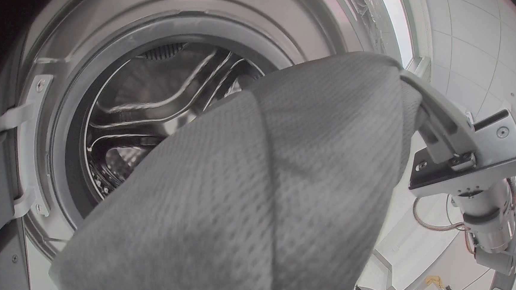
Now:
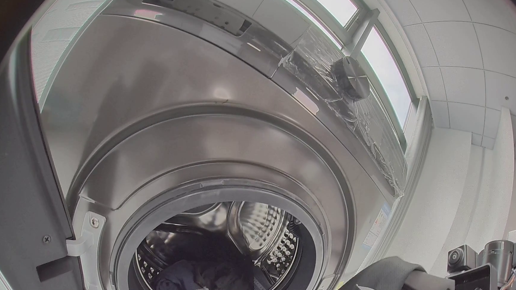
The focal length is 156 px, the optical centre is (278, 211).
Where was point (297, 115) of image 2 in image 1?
out of view
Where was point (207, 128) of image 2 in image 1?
out of view
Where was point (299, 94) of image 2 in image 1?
out of view
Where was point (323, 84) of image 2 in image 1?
out of view
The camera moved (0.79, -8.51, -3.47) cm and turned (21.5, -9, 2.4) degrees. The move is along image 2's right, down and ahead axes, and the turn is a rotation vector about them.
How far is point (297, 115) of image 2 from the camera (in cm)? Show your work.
Match in image 1: out of view, so can't triangulate
Estimated depth ≈ 14.9 cm
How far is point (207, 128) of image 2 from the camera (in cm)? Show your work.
Match in image 1: out of view, so can't triangulate
Estimated depth ≈ 12.2 cm
